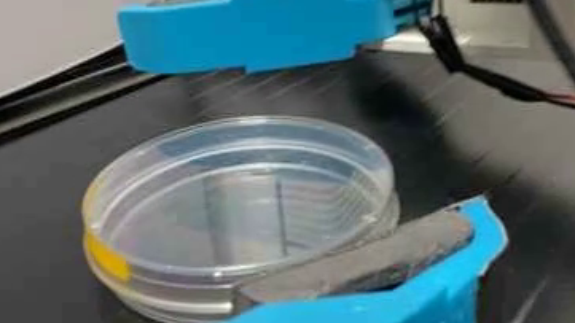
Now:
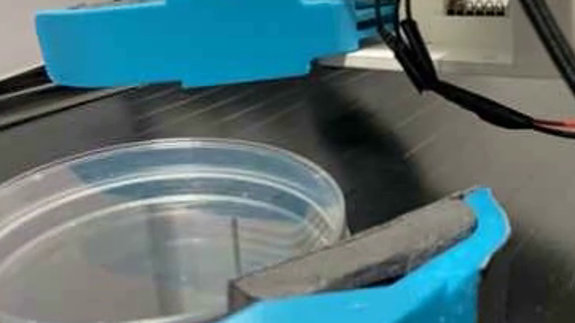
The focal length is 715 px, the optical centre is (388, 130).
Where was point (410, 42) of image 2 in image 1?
[441, 33]
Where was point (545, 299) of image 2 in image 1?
[555, 243]
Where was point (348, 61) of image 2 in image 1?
[387, 45]
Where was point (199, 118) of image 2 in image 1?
[253, 92]
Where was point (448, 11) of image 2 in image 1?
out of view
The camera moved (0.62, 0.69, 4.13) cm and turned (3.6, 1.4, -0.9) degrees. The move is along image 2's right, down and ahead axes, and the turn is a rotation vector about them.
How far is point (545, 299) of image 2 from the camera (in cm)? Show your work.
Match in image 1: (555, 243)
Lens distortion: small
Without the rotation = (555, 243) rotated by (-3.6, -1.4, 0.9) degrees = (536, 291)
Parallax in x = 536 - 545 = -9 px, too small to triangulate
Depth by eye ≈ 19.3 cm
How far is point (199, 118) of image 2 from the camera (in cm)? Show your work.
Match in image 1: (253, 92)
Lens distortion: small
Without the rotation = (253, 92) rotated by (-3.6, -1.4, 0.9) degrees = (235, 135)
Parallax in x = 235 - 199 = 36 px
Pixels from centre = 235 - 388 = -153 px
Depth = (focal length · move right - pixels from centre · move ahead) / parallax = (715 · 0.62 - (-153) · 4.13) / 36 = (443.3 - (-631.89)) / 36 = 1075.19 / 36 = 29.9 cm
